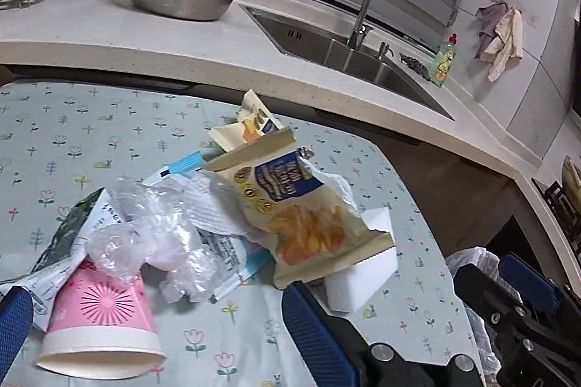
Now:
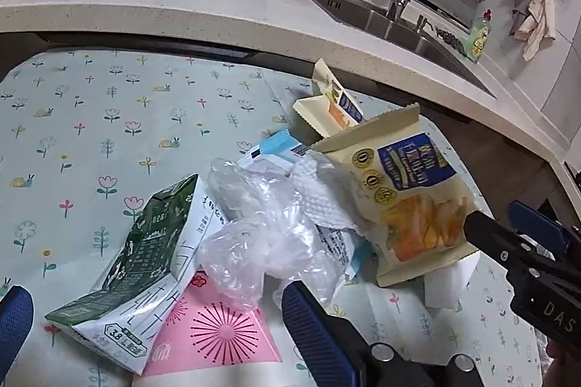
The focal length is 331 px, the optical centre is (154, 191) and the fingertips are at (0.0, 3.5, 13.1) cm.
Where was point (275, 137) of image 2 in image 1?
[188, 159]
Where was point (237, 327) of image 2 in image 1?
[117, 300]
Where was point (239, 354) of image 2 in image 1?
[114, 319]
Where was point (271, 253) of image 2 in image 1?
[158, 249]
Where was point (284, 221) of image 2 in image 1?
[166, 224]
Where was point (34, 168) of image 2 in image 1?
out of view
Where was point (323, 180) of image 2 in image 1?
[215, 194]
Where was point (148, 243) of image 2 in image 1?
[64, 239]
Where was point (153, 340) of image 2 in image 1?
[52, 303]
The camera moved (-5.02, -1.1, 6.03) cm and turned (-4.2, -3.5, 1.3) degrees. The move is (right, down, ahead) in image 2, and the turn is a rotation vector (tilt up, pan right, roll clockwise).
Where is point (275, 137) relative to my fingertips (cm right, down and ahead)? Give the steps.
Match in image 1: (188, 159)
Lens distortion: too large to triangulate
Depth ≈ 26.3 cm
Right of the camera ≈ 10.2 cm
Down from the camera ≈ -4.5 cm
From the fingertips = (right, down, depth) - fingertips = (10.2, -4.5, 26.3) - (0.0, 3.5, 13.1) = (10.2, -8.0, 13.2) cm
Between the fingers? no
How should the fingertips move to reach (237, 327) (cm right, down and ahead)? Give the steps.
Match in image 1: (117, 300)
Lens distortion: too large to triangulate
Depth ≈ 14.8 cm
Right of the camera ≈ 4.0 cm
Down from the camera ≈ 6.6 cm
From the fingertips = (right, down, depth) - fingertips = (4.0, 6.6, 14.8) - (0.0, 3.5, 13.1) = (4.0, 3.1, 1.7) cm
Between the fingers? no
